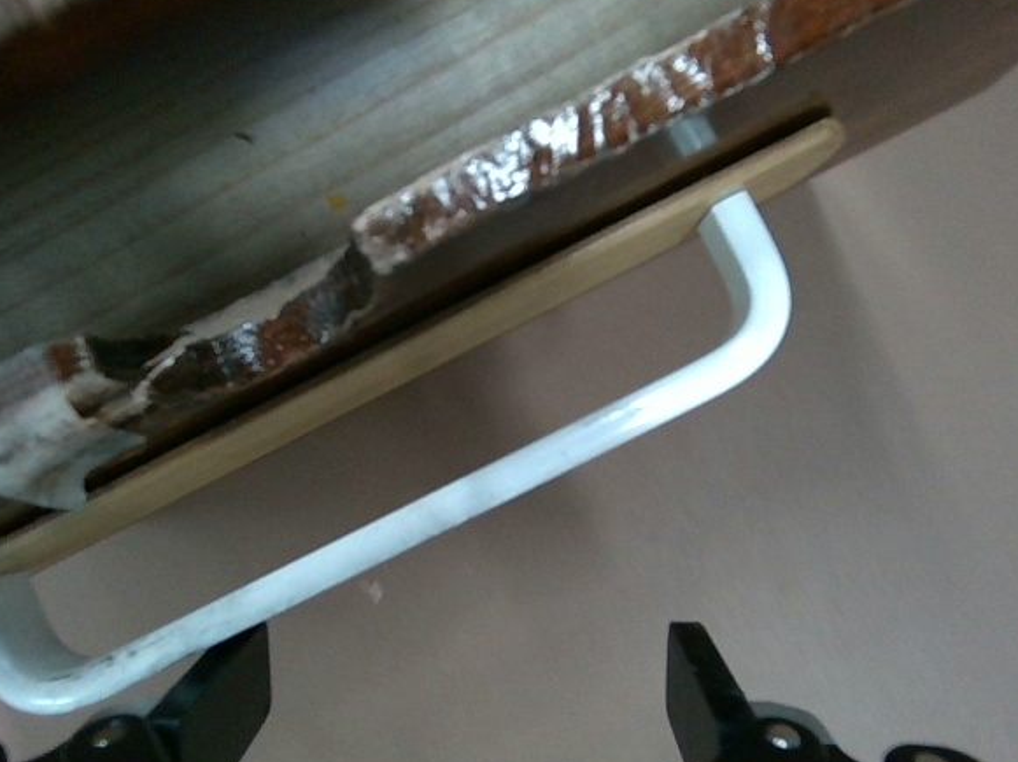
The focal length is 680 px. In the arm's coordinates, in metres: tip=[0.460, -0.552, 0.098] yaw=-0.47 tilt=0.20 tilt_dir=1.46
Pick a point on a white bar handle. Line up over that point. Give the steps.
White bar handle: pixel (27, 666)
Going straight down, the gripper lands at: (504, 583)
Gap right in the picture ≈ -0.079 m
Gap up in the picture ≈ 0.009 m (as if seen from straight overhead; perspective puts the point's pixel below the landing spot)
Picture right, in the arm's axes = (cos(yaw), sin(yaw)) = (cos(-0.47), sin(-0.47)) = (0.892, -0.453)
Picture up, in the arm's axes = (-sin(yaw), cos(yaw)) = (0.453, 0.892)
Move = gap right · picture right + gap up · picture up = -0.079 · (0.892, -0.453) + 0.009 · (0.453, 0.892) = (-0.066, 0.044) m
New position = tip + move = (0.460, -0.552) + (-0.066, 0.044) = (0.394, -0.508) m
Distance to move = √((-0.066)² + 0.044²) = 0.079 m
Lined up before the move (within 0.02 m)? 0.079 ≥ 0.02, so no
